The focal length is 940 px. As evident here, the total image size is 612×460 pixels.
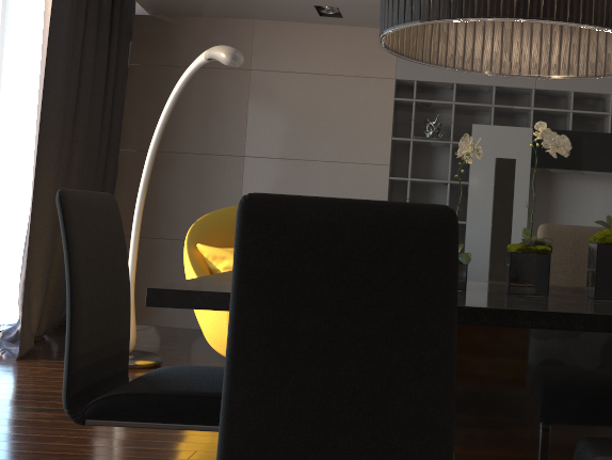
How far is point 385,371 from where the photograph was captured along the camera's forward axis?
5.32 feet

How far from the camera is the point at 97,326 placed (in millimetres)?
2552

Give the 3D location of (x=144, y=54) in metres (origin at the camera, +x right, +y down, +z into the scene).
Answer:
(-1.28, -1.42, 7.97)

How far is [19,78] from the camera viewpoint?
697 cm

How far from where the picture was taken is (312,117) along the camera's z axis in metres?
7.62

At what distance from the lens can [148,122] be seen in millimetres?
7950

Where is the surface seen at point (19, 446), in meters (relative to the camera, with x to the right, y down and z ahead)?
(-1.06, 0.81, 3.87)

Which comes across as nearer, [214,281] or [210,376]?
[214,281]

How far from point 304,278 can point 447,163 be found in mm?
6354

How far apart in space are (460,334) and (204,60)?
3.00 m

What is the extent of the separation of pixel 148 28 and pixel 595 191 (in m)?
3.92

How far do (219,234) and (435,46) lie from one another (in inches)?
142

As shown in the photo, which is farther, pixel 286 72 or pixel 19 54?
pixel 286 72

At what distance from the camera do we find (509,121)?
25.4ft

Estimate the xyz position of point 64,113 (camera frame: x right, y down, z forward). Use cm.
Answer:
(-152, -76, 645)

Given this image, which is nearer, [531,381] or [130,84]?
[531,381]

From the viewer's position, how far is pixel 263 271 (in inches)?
64.1

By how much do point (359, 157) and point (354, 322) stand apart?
6.01 metres

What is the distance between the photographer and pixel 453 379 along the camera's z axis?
5.32 feet

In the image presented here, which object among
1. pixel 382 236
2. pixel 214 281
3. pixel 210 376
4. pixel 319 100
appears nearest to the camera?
pixel 382 236

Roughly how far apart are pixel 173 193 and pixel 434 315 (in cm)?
642

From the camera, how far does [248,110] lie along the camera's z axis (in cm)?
770

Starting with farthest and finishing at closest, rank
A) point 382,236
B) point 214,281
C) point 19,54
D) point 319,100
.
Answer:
point 319,100 > point 19,54 > point 214,281 > point 382,236
